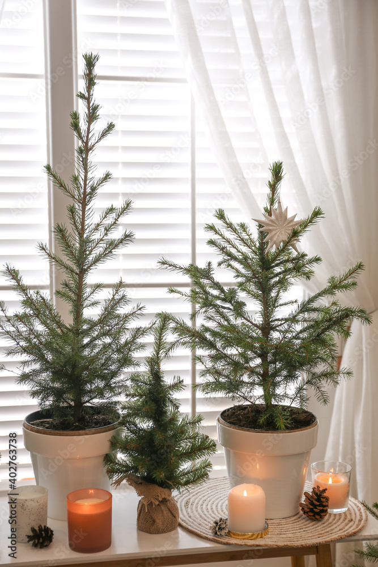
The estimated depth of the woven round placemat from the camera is 1.5 m.
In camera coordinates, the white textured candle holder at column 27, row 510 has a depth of 1.4 m.
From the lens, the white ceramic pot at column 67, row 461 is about 1.5 m away.
